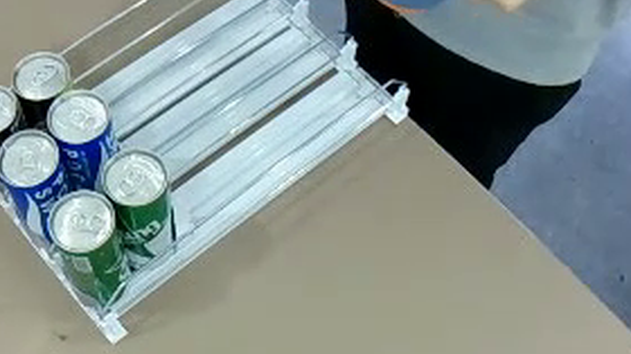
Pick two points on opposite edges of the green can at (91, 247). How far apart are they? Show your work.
Actual size ≈ 4.8 cm
Edges: (61, 255), (120, 240)
Size in pixels = √((120 - 61)² + (255 - 240)²) = 61 px
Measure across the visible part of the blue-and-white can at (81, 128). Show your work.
Actual size ≈ 7.7 cm
Edges: (70, 94), (98, 179)
Size in pixels = √((98 - 70)² + (179 - 94)²) = 89 px
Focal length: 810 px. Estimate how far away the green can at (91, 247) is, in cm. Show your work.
Distance = focal length × actual size / size in pixels = 810 × 4.8 / 61 = 63.7 cm
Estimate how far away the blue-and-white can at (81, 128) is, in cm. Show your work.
Distance = focal length × actual size / size in pixels = 810 × 7.7 / 89 = 70.1 cm
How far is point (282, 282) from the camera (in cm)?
74.3
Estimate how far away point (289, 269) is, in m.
0.748
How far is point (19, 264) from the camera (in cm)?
74.0
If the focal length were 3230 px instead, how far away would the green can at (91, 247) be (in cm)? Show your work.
Distance = focal length × actual size / size in pixels = 3230 × 4.8 / 61 = 254.2 cm
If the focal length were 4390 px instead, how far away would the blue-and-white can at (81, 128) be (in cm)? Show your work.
Distance = focal length × actual size / size in pixels = 4390 × 7.7 / 89 = 379.8 cm
